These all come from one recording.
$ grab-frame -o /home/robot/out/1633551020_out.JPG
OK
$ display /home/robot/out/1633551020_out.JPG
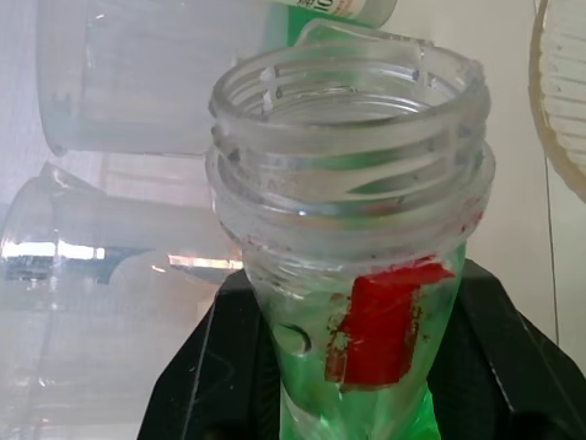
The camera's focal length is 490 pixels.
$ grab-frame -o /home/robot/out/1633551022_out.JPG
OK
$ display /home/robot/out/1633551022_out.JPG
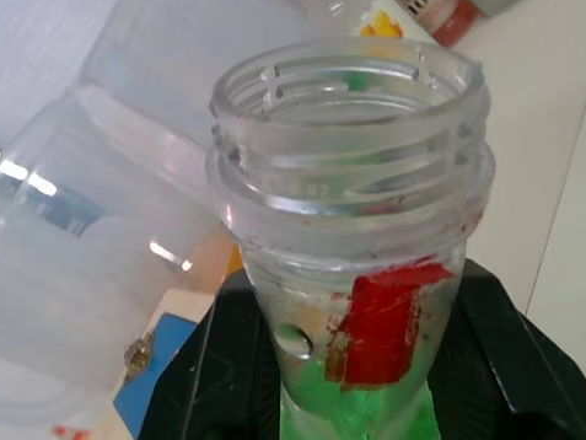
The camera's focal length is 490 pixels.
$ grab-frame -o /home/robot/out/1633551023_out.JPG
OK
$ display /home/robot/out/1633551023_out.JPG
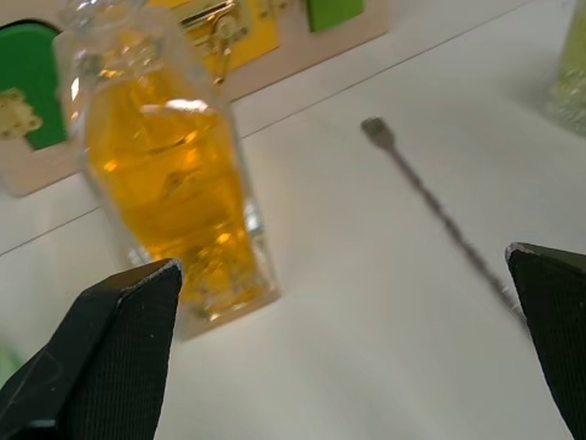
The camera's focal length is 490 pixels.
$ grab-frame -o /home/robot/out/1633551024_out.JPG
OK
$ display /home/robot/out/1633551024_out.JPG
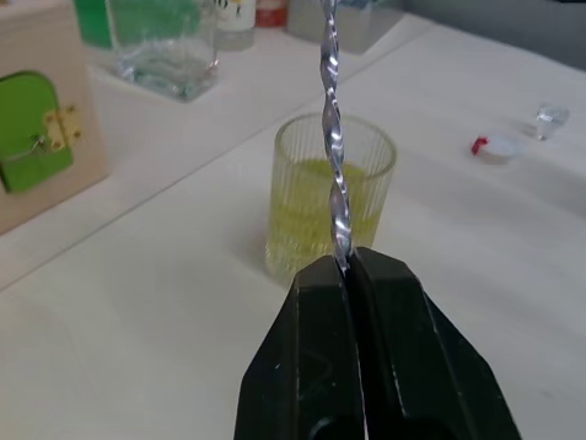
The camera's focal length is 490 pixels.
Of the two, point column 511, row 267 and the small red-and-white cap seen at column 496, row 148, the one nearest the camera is point column 511, row 267.
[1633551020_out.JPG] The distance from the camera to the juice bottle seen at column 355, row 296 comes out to 61 millimetres.
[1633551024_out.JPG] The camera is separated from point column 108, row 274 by 315 millimetres.
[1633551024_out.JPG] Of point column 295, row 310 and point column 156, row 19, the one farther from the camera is point column 156, row 19.
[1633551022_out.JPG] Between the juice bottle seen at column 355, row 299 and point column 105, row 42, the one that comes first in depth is the juice bottle seen at column 355, row 299.
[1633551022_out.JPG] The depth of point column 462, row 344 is 66 millimetres.
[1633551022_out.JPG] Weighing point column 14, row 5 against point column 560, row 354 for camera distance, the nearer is point column 560, row 354.
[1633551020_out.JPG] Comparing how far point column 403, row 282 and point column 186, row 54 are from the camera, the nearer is point column 403, row 282.
